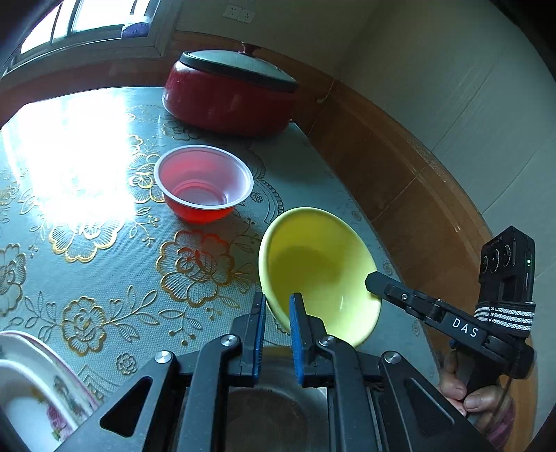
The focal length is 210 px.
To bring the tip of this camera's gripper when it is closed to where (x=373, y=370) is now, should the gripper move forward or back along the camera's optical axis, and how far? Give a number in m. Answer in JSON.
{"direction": "back", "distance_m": 0.068}

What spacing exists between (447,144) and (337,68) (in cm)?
91.9

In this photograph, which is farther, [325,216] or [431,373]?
[431,373]

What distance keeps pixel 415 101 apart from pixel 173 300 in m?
1.27

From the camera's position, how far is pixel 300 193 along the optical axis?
39.0 centimetres

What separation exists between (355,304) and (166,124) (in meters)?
0.47

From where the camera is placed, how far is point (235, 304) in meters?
0.22

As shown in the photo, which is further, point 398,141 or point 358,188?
point 358,188

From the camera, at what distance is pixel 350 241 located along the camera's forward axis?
20.0 centimetres

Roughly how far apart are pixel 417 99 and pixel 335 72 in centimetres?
65.3

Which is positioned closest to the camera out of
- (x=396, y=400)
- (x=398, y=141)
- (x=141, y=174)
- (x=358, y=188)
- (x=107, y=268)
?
(x=396, y=400)

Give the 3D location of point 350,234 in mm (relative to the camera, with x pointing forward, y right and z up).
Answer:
(199, 72, 6)

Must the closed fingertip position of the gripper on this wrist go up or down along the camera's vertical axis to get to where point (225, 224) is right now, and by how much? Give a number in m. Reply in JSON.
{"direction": "up", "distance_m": 0.056}

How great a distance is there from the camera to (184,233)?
241 millimetres

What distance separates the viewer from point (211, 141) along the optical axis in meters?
0.38

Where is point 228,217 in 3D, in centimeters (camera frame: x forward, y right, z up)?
(28.2, -6.5, 3.1)

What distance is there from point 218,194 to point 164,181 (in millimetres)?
84

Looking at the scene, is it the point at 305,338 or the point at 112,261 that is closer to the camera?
the point at 305,338

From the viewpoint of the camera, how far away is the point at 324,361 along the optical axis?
0.07m

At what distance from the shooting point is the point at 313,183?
43.2cm

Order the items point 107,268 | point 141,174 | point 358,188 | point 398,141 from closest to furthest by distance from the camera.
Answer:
1. point 107,268
2. point 141,174
3. point 398,141
4. point 358,188

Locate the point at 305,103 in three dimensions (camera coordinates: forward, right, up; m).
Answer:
(1.277, 0.207, 0.973)

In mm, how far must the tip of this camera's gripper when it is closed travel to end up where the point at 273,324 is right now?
105

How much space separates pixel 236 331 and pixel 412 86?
4.295 feet

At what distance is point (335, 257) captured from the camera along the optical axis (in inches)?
7.97

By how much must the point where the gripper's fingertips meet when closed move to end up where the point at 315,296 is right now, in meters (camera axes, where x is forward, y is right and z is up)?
(0.054, 0.035, -0.015)

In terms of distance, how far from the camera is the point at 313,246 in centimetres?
19.7
